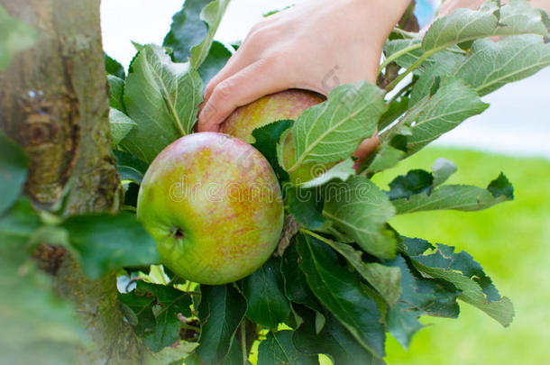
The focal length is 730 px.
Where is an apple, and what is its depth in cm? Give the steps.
Location: (211, 208)
Endpoints: (182, 138), (240, 277)
Apparent span = sqrt((240 - 182)^2 + (277 - 138)^2) = 151 px
Real span: about 8.4 cm
Distance = focal length * real span / apparent span = 730 * 8.4 / 151 = 40.6 cm
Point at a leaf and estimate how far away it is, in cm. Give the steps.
Location: (342, 295)
Endpoints: (302, 241), (383, 355)
Apparent span = sqrt((383 - 302)^2 + (355 - 241)^2) = 140 px
Real span: about 7.7 cm
Distance = focal length * real span / apparent span = 730 * 7.7 / 140 = 40.1 cm
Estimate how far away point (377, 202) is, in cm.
38.6
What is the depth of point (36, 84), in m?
0.307
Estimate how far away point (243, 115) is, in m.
0.472
